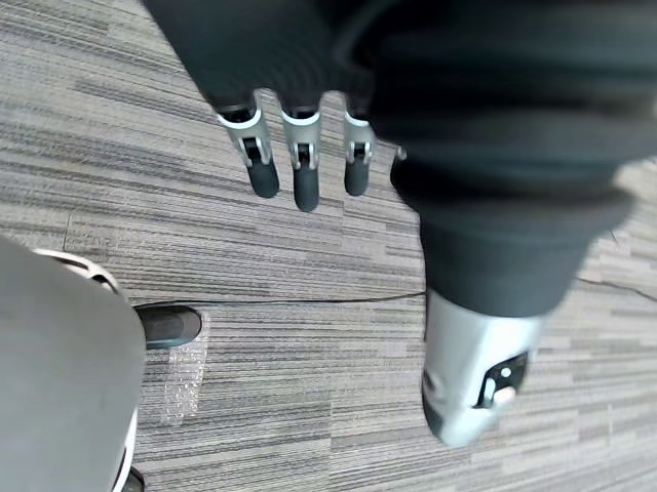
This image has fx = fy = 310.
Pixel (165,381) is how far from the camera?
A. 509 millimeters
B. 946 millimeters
A.
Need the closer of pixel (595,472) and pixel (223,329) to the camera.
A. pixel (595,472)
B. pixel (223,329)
B.
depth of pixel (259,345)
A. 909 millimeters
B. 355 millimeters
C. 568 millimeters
C.
